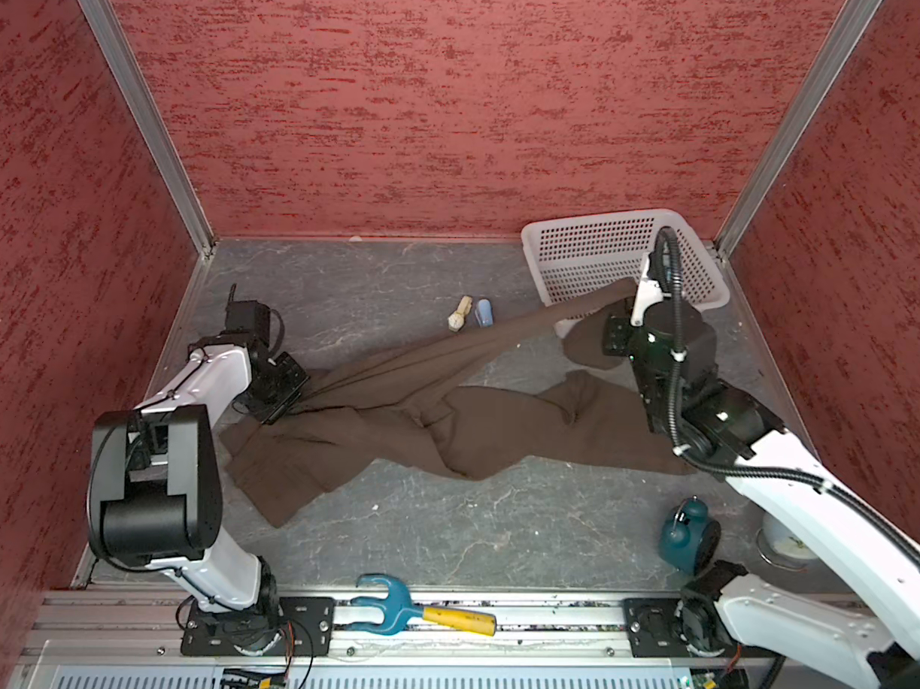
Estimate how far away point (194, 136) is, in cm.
106.2
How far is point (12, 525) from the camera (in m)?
0.71
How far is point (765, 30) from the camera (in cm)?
90.6
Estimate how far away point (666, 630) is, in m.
0.75
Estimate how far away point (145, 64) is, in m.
0.95
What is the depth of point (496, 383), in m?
1.02
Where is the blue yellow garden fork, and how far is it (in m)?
(397, 600), 0.769 m
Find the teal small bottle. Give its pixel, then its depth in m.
(680, 539), 0.762 m
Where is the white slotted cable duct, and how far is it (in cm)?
(493, 687), 71.5 cm
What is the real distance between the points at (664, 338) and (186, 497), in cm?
46.6
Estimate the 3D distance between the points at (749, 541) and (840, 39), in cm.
81.9
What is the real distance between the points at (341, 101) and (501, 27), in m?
0.31
